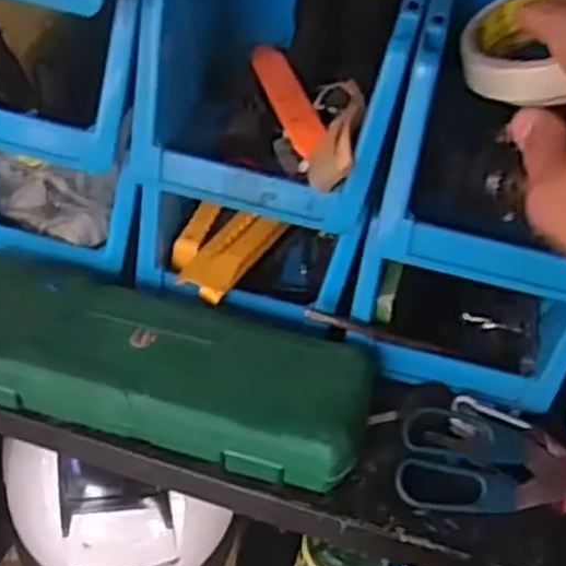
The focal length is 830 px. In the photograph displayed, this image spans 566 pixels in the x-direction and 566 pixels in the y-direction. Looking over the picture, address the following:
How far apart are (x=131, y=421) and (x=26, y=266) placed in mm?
135

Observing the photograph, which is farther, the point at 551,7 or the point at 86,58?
the point at 86,58

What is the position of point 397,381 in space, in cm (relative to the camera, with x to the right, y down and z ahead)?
(7.4, 6.7, 55.1)

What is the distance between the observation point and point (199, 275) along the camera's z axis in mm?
568

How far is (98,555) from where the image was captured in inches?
26.66

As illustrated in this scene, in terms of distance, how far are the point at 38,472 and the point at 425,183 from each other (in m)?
0.392

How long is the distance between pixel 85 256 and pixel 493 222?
271 millimetres

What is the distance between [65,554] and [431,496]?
345 millimetres

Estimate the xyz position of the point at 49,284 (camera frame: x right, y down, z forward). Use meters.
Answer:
(-0.153, 0.002, 0.538)

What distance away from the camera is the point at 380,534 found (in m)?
0.489

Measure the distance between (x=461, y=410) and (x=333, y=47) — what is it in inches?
9.51

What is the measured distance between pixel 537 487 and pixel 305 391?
6.02 inches

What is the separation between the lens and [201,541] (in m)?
0.714

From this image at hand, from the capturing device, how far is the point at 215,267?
0.572 meters

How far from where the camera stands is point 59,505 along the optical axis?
672 mm

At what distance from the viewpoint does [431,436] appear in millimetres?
549

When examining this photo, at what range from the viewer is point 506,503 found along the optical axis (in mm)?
500

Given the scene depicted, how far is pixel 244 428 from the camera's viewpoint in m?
0.484

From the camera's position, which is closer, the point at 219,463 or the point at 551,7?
the point at 551,7

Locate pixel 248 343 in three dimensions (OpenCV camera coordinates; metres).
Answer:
(-0.023, 0.040, 0.529)
